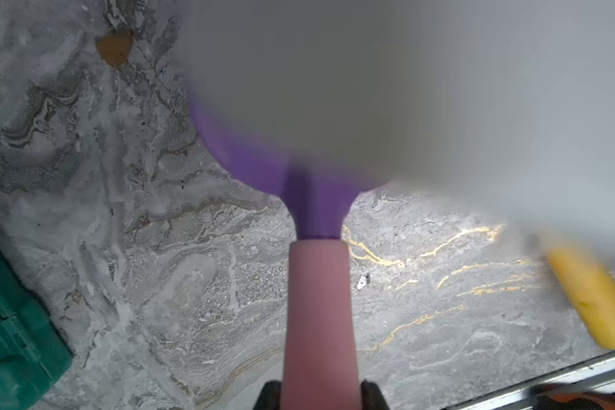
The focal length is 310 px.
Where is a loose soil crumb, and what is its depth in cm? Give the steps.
Location: (113, 47)
Edge pixels: (101, 57), (133, 41)
Span in pixels = √((133 - 101)² + (57 - 41)²) = 36 px
Real span ≈ 2.3 cm
Distance = focal length · real span / span in pixels = 310 · 2.3 / 36 = 19.8 cm
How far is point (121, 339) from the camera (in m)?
0.265
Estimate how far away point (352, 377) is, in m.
0.079
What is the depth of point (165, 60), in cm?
19.8
